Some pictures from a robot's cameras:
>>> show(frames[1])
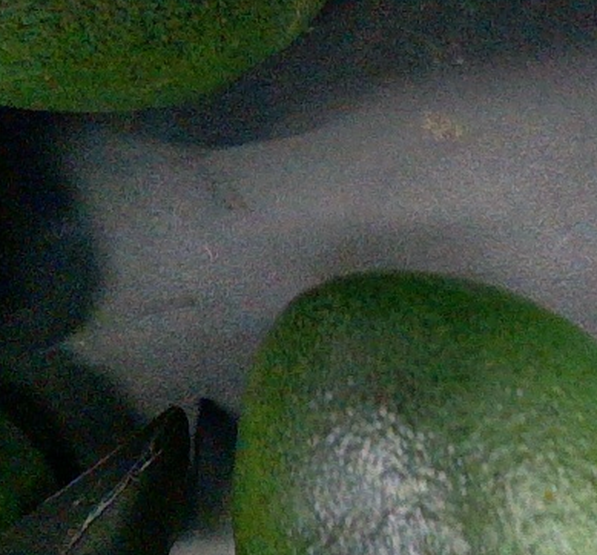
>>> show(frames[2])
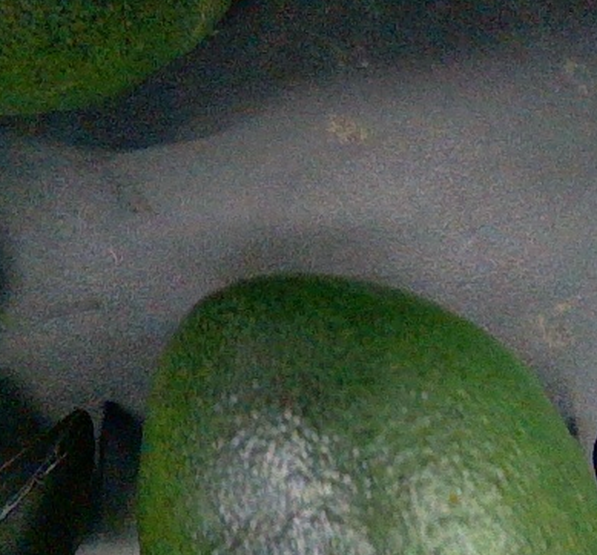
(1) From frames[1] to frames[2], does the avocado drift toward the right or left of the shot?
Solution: left
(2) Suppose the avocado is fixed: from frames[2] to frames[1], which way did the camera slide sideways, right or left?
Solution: left
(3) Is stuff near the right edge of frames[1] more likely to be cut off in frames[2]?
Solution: no
